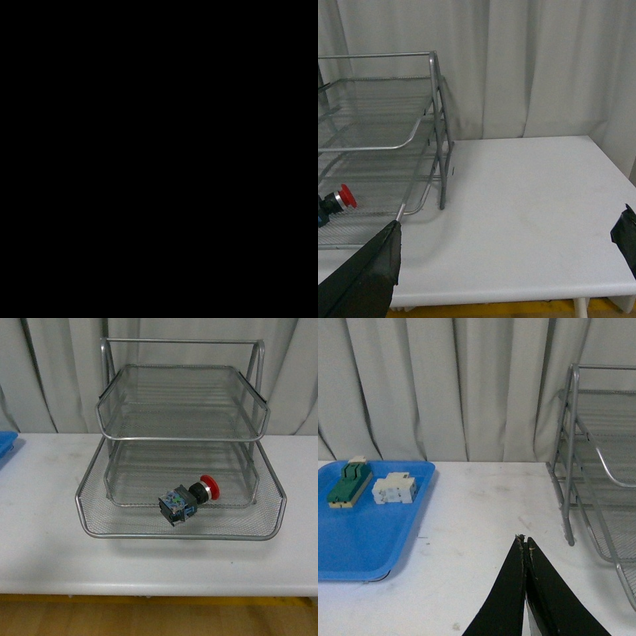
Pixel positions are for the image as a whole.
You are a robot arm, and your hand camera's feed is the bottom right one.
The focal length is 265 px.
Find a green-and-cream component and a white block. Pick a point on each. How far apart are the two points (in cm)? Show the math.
Green-and-cream component: at (349, 485), depth ≈ 55.1 cm
White block: at (395, 487), depth ≈ 53.0 cm
Difference in the image plane ≈ 10.5 cm
Depth difference = 55.1 - 53.0 = 2.1 cm
Total distance = sqrt(difference in the image plane^2 + depth difference^2) = sqrt(10.5^2 + 2.1^2) = 10.7 cm
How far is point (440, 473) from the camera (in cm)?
65.3
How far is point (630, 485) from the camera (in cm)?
32.7
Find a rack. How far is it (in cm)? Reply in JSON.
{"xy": [628, 484], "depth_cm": 32.7}
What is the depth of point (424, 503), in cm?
54.9
